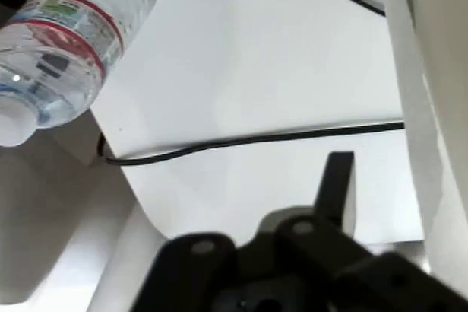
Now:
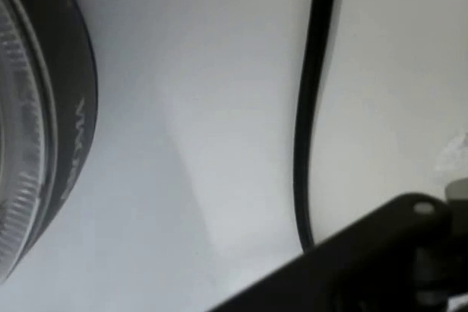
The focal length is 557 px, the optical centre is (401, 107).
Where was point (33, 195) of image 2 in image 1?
out of view
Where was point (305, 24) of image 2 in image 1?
out of view
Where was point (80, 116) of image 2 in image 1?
out of view
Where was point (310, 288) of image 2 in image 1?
on the gripper
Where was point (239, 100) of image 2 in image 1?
out of view
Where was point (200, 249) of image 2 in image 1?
out of view
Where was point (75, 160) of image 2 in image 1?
out of view
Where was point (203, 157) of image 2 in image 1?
out of view
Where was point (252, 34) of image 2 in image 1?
out of view
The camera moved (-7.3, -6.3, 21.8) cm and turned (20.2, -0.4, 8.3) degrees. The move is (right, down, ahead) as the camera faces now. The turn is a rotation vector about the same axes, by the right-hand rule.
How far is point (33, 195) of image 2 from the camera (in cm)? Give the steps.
Same point in image 1: out of view, so can't triangulate
Depth by eye ≈ 15.1 cm
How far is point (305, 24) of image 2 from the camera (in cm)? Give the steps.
Same point in image 1: out of view, so can't triangulate
Depth by eye ≈ 20.4 cm
